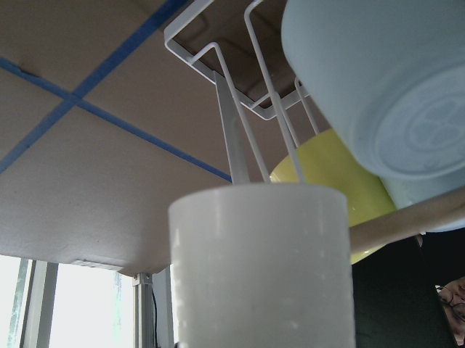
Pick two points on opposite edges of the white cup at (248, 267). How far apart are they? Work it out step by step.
Actual size ≈ 5.3 cm
Edges: (173, 271), (349, 263)
Size in pixels = sqrt((349 - 173)^2 + (271 - 263)^2) = 176 px
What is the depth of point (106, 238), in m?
0.56
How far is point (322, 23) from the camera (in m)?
0.13
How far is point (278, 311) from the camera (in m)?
0.09
